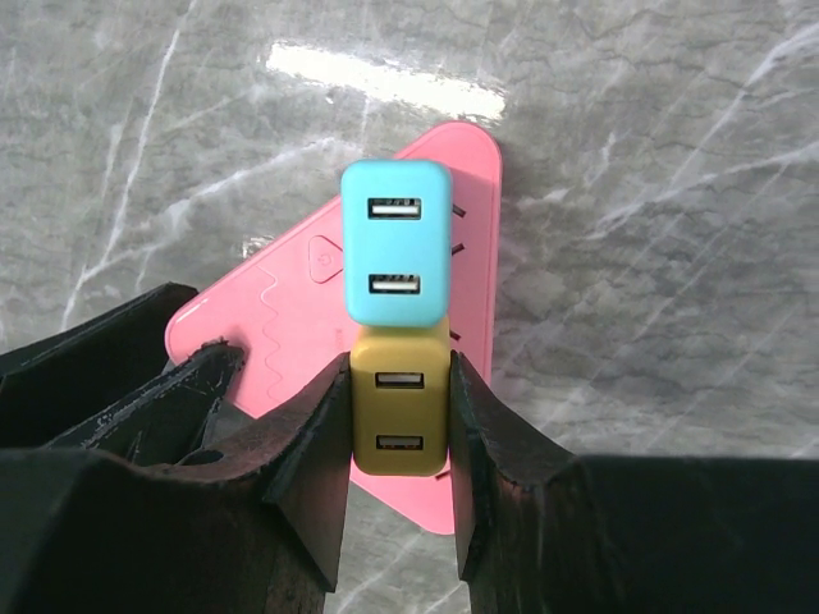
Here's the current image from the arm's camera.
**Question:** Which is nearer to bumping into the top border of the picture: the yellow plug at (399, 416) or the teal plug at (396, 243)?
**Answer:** The teal plug

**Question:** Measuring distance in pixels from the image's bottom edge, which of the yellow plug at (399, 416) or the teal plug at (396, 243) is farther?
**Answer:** The teal plug

